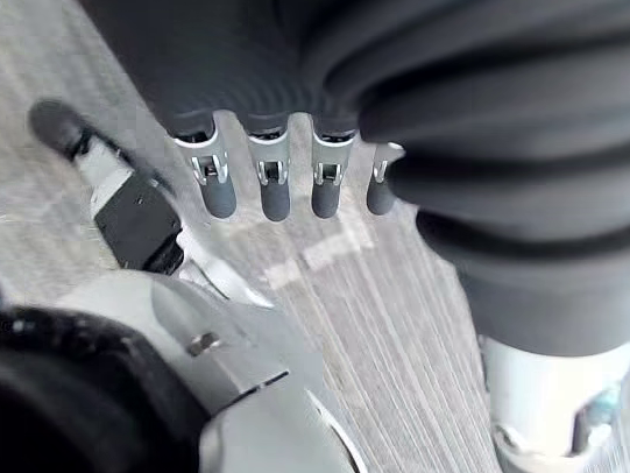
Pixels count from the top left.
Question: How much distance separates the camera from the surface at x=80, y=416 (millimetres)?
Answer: 76 millimetres

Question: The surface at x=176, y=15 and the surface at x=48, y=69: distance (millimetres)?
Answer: 639 millimetres

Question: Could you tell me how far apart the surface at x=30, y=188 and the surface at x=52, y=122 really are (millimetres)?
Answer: 104 millimetres

